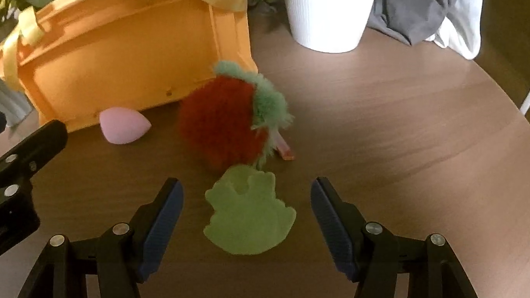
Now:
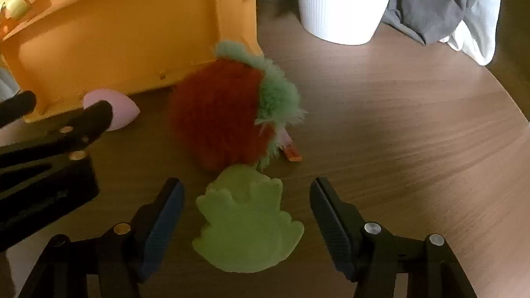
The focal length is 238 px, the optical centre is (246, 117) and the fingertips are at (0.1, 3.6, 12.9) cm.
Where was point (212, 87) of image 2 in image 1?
[213, 100]
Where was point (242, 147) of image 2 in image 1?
[242, 148]
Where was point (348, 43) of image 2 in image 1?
[336, 51]
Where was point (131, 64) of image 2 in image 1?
[140, 83]
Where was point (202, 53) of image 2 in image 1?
[203, 71]
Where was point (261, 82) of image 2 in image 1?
[254, 94]
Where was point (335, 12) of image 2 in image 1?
[321, 23]
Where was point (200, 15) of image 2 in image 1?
[199, 37]
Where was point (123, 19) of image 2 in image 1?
[131, 44]
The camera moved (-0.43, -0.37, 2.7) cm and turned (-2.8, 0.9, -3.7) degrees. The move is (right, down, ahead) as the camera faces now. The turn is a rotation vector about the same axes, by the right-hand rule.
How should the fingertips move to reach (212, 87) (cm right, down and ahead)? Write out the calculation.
Match in image 1: (213, 100)
Lens distortion: small
With the camera's turn undone = (213, 100) rotated by (2.8, -0.9, 3.7) degrees = (211, 86)
Disparity in x = 211 - 212 = -1 px, too small to triangulate
Depth ≈ 13.6 cm
Right of the camera = (x - centre x) * depth / focal length = (212 - 246) * 13.6 / 238 = -1.9 cm
Down from the camera = (y - centre y) * depth / focal length = (87 - 117) * 13.6 / 238 = -1.7 cm
Offset = (right, down, depth) - fingertips = (-1.9, -1.7, 13.6) - (0.1, 3.6, 12.9) = (-2.0, -5.3, 0.7) cm
If I closed now, would that point be between the fingertips? no
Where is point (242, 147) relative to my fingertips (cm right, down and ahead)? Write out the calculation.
Match in image 1: (242, 148)
Lens distortion: small
With the camera's turn undone = (242, 148) rotated by (2.8, -0.9, 3.7) degrees = (237, 136)
Disparity in y = 136 - 147 = -11 px
Pixels from centre = 136 - 117 = 19 px
Depth = (focal length * move down - pixels from centre * move ahead) / disparity = (238 * (-0.37) - 19 * 2.7) / (-11) = (-88.06 - 51.3) / (-11) = -139.36 / (-11) = 12.7 cm
Right of the camera = (x - centre x) * depth / focal length = (242 - 246) * 12.7 / 238 = -0.2 cm
Down from the camera = (y - centre y) * depth / focal length = (147 - 117) * 12.7 / 238 = 1.6 cm
Offset = (right, down, depth) - fingertips = (-0.2, 1.6, 12.7) - (0.1, 3.6, 12.9) = (-0.3, -2.0, -0.2) cm
If I closed now, would that point be between the fingertips? no
